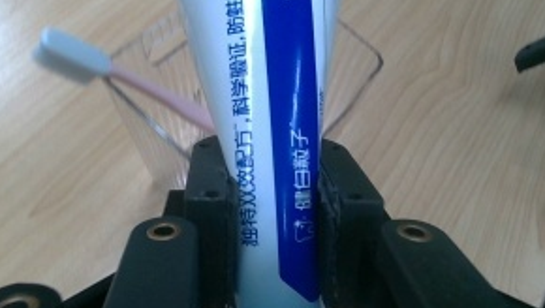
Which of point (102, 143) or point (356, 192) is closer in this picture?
point (356, 192)

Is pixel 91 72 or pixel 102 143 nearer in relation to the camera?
pixel 91 72

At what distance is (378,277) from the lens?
8.0cm

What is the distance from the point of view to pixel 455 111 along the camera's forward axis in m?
0.334

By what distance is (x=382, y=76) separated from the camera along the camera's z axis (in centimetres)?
34.3

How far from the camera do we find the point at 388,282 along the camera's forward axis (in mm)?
72

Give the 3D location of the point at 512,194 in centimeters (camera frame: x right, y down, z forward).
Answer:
(17.0, 2.9, 30.3)

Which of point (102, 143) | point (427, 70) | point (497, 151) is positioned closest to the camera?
point (102, 143)

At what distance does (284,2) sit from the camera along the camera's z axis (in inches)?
3.33

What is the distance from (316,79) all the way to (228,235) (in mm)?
38

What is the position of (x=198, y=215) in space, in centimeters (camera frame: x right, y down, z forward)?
(-1.5, 1.2, 8.0)

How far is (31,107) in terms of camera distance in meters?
0.292

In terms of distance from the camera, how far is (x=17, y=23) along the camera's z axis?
329 mm

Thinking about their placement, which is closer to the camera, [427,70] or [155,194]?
[155,194]

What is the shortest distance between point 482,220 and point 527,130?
94 millimetres

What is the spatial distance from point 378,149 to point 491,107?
0.348ft

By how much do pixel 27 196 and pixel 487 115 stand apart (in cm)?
34.7

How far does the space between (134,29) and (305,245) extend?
306 millimetres

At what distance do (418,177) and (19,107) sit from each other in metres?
0.298

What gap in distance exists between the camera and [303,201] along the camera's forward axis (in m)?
0.089

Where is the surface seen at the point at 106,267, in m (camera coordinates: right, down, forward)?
(-0.104, 0.071, 0.244)

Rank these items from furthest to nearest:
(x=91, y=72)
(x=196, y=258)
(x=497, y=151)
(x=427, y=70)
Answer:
(x=427, y=70), (x=497, y=151), (x=91, y=72), (x=196, y=258)

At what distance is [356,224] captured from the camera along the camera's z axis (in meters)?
0.081
